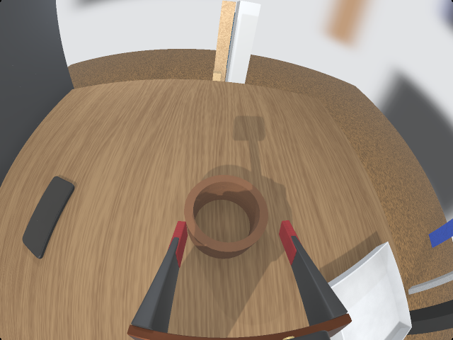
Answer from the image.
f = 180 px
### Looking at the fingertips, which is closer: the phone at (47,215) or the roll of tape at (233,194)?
The roll of tape

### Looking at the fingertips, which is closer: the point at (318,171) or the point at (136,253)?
The point at (136,253)

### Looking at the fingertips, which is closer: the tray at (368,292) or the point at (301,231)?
The point at (301,231)

